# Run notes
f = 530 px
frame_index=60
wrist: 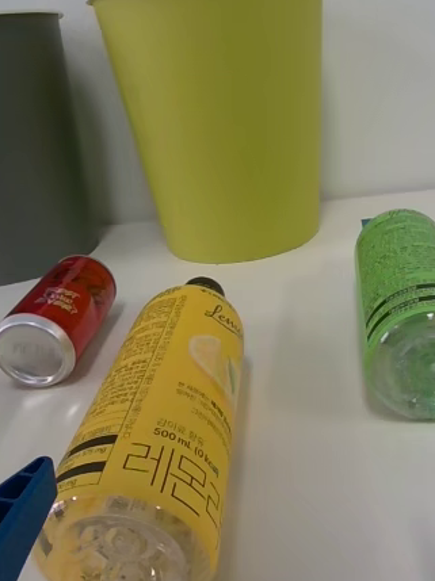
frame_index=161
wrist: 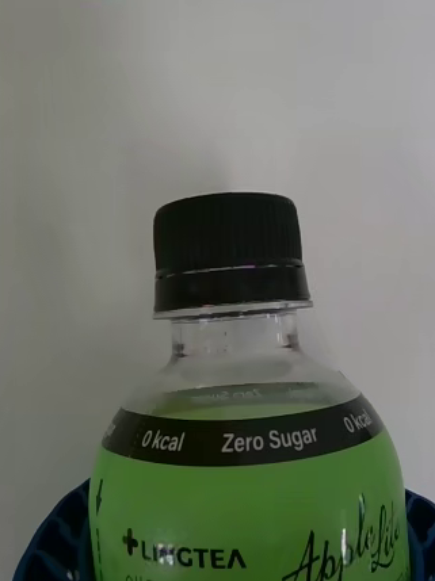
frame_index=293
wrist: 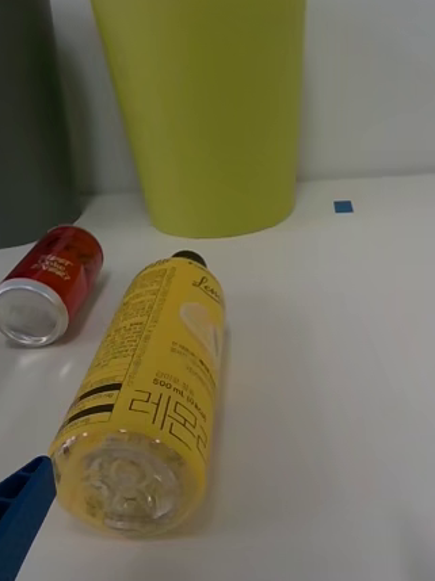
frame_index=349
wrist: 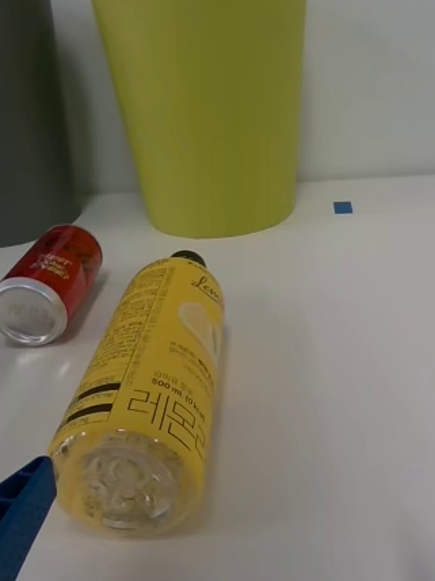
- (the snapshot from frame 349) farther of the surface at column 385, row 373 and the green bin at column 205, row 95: The green bin at column 205, row 95
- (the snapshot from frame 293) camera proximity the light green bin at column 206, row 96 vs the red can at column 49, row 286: The red can
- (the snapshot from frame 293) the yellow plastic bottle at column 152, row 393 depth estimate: 8.5 in
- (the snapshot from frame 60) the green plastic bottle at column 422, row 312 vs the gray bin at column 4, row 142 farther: The gray bin
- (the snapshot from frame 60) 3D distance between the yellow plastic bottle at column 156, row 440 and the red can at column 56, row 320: 6.9 in
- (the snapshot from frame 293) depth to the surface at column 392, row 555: 8.1 in
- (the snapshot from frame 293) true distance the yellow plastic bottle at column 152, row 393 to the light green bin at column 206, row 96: 12.7 in
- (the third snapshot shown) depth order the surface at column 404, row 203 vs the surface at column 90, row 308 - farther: The surface at column 404, row 203
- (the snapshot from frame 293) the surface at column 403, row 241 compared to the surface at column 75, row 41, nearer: The surface at column 403, row 241
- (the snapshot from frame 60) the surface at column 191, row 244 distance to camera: 19.8 in
